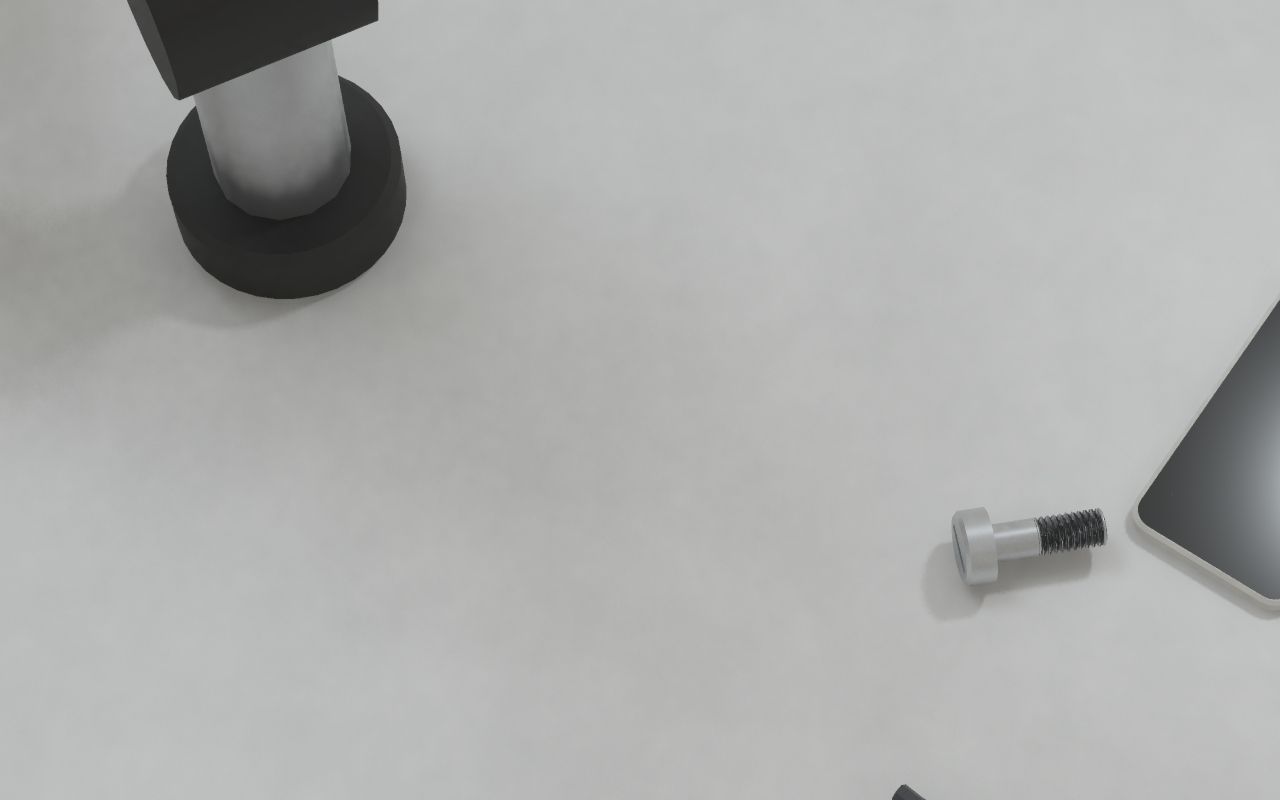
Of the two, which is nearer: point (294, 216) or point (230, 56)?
point (230, 56)

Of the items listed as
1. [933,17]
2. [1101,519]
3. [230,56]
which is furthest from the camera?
[933,17]

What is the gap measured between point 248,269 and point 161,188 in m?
0.076

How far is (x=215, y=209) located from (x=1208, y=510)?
42.8 cm

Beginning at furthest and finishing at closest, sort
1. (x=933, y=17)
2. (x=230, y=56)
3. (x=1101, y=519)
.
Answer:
1. (x=933, y=17)
2. (x=1101, y=519)
3. (x=230, y=56)

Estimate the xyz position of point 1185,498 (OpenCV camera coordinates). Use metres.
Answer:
(0.221, 0.040, 1.201)

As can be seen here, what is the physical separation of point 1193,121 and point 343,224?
1.225ft

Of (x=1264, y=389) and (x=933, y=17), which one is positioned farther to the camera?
(x=933, y=17)

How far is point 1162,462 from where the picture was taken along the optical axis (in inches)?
47.64

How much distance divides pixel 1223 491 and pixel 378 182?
0.372 metres

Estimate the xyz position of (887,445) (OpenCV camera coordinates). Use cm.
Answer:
(10.2, 1.9, 122.3)

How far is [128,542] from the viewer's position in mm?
1206

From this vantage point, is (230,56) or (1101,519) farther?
(1101,519)

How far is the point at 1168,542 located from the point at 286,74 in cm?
39.8

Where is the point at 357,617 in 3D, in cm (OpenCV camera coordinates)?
(-11.4, 8.7, 119.0)

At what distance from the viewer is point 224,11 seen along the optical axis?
109.0cm

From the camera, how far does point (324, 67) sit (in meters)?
1.167

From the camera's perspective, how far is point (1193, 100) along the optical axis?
1298 millimetres

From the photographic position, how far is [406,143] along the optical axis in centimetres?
129.2

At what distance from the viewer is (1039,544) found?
3.870 feet

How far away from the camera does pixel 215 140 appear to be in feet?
3.922

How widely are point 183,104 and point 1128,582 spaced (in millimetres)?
460

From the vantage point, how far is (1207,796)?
1152 mm
